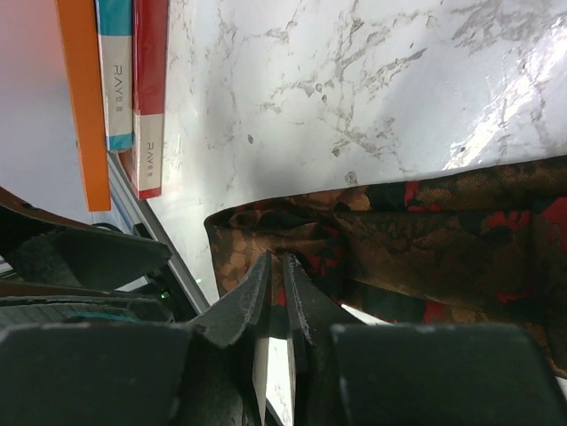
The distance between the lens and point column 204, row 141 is 24.1 cm.
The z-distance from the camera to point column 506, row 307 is 9.7 cm.
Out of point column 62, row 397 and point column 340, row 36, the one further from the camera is point column 340, row 36.
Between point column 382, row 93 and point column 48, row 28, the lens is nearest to point column 382, row 93.
